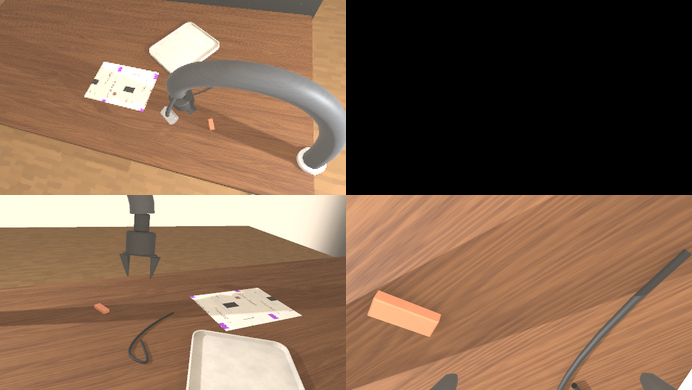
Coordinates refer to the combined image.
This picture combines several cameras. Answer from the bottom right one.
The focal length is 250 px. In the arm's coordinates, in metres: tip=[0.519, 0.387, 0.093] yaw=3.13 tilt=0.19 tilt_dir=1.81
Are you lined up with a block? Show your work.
Block: pixel (403, 314)
Spot straight below the gripper: (527, 246)
Gap right in the image: about -0.087 m
Gap up in the image: about -0.044 m
Image right, in the arm's axes = (cos(yaw), sin(yaw)) = (cos(3.13), sin(3.13)) = (-1.000, 0.012)
Image up, in the arm's axes = (-sin(yaw), cos(yaw)) = (-0.012, -1.000)
Move = gap right * image right + gap up * image up = -0.087 * (-1.000, 0.012) + (-0.044) * (-0.012, -1.000) = (0.088, 0.043) m
Target = tip + move = (0.519, 0.387) + (0.088, 0.043) = (0.607, 0.430) m
Distance to move = sqrt(0.088^2 + 0.043^2) = 0.098 m
Lined up (within 0.02 m)? 0.098 >= 0.02, so no
